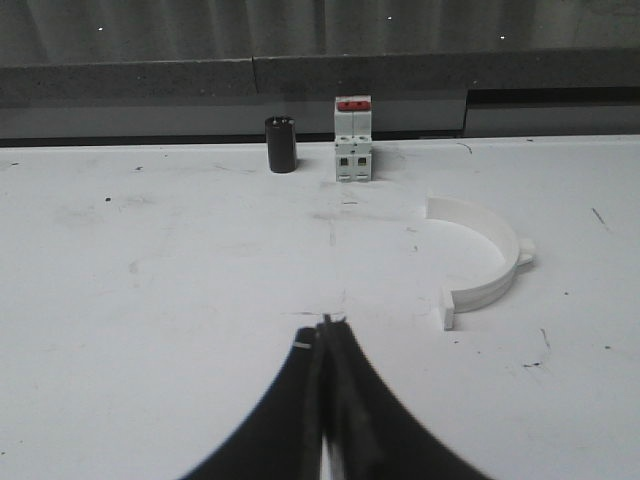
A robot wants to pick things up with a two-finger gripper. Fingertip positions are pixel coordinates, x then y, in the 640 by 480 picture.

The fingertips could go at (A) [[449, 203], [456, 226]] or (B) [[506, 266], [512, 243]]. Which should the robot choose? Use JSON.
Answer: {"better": "A", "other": "too_narrow"}

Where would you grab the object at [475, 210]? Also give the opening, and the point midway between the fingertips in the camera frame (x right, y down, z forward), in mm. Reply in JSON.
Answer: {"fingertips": [[489, 257], [533, 258]], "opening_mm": 31, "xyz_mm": [146, 22, 372]}

